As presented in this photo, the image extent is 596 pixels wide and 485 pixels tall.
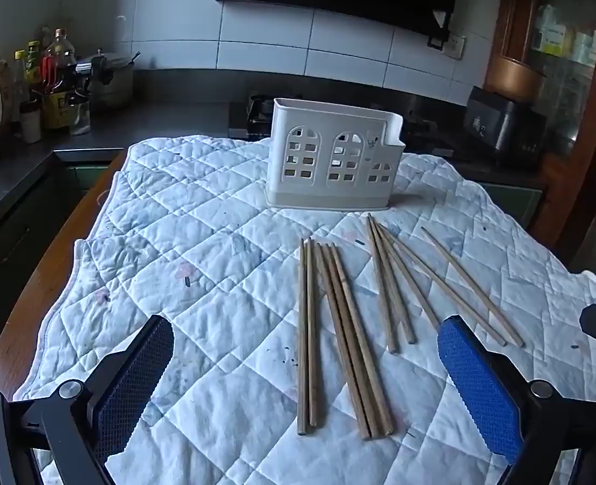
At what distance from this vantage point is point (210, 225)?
410mm

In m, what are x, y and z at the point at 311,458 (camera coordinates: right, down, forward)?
(0.008, 0.147, 0.191)

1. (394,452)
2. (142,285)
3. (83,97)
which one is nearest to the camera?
(394,452)

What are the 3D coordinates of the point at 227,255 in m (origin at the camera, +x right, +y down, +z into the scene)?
(-0.079, 0.015, 0.363)

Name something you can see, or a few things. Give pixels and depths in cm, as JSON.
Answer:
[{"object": "white utensil holder", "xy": [335, 160], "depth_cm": 43.9}, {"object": "chopsticks", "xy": [345, 335], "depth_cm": 28.5}, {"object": "quilted cloth", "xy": [205, 254], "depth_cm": 35.9}]

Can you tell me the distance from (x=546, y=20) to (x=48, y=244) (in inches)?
74.40

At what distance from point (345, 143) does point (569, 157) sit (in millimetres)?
1044

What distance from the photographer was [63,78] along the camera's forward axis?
2.094 feet

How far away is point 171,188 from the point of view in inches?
18.66

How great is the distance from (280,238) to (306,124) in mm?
147

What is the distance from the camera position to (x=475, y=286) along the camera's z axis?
1.200 ft

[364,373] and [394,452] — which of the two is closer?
[394,452]

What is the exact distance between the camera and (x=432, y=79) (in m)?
1.209

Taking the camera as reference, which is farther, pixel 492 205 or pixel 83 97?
pixel 83 97

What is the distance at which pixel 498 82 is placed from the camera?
919mm

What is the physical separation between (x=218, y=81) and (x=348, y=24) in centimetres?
52.9

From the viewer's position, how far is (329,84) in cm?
114.5

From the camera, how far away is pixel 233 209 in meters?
0.446
